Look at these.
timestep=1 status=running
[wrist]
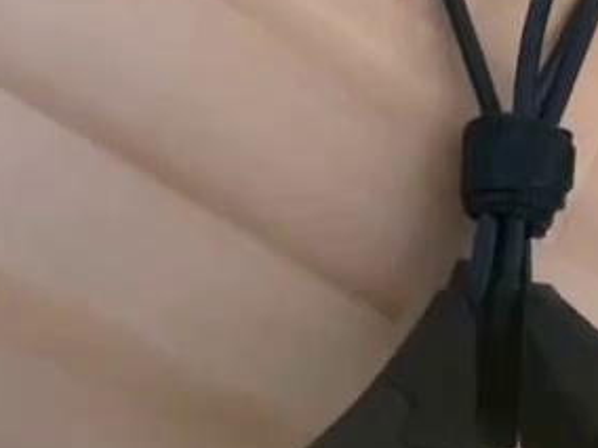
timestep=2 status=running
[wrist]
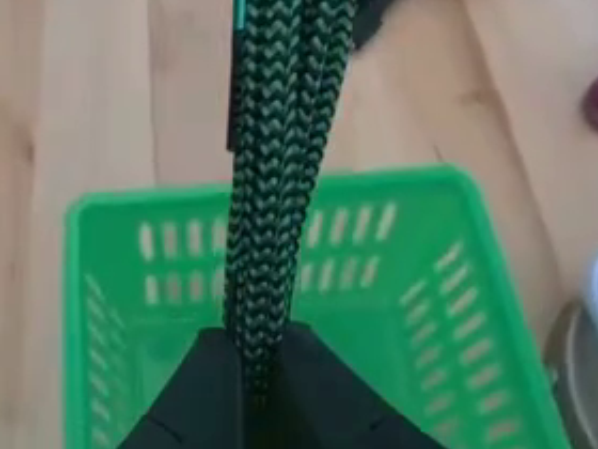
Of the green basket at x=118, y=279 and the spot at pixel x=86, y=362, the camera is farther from the green basket at x=118, y=279.
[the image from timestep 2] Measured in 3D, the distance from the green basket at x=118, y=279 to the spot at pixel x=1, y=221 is 64 millimetres.
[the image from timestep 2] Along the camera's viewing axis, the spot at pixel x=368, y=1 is 301 millimetres out.
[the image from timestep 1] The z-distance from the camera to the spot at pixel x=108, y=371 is 102 millimetres.
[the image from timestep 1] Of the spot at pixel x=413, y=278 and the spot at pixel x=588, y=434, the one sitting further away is the spot at pixel x=413, y=278.
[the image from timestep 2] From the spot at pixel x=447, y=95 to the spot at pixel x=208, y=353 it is 219 millimetres.
